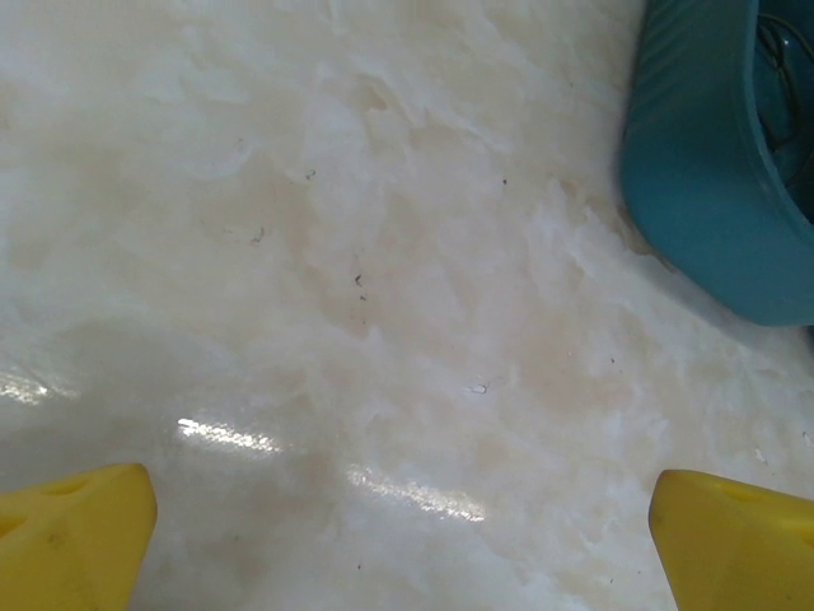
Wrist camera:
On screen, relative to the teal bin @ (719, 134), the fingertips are lower.
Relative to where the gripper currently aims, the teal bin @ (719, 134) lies 11.5 centimetres to the right and 5.0 centimetres up.
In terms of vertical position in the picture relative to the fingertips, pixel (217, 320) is further up.
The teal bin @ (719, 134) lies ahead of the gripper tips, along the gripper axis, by 12.2 centimetres.
